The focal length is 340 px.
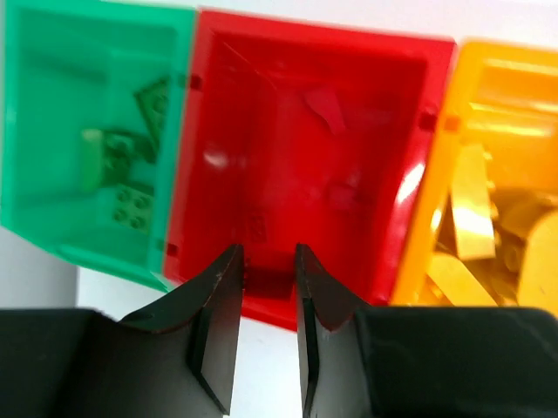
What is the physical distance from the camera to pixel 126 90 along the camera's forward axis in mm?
260

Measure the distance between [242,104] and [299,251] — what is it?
12.4cm

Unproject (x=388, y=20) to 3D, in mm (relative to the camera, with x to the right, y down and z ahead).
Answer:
(68, -122, 213)

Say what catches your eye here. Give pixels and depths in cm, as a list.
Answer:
- red plastic bin [323,34]: 15.4 cm
- green plastic bin [34,131]: 21.3 cm
- yellow-orange plastic bin [523,60]: 13.5 cm

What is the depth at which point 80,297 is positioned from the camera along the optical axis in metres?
0.318

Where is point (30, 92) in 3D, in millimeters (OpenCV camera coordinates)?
(-153, -74, 205)

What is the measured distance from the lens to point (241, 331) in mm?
277

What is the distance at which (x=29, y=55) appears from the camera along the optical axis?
0.654ft

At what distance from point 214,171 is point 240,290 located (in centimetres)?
9.1

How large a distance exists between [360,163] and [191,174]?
111 millimetres

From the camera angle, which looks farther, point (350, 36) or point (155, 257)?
point (155, 257)

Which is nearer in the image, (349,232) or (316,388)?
(316,388)

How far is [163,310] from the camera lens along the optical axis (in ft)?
0.255

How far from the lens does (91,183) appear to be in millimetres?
248

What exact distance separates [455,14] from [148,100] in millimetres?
211

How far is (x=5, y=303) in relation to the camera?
1.063 feet

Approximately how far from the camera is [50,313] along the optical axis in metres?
0.034

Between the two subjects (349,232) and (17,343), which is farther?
(349,232)
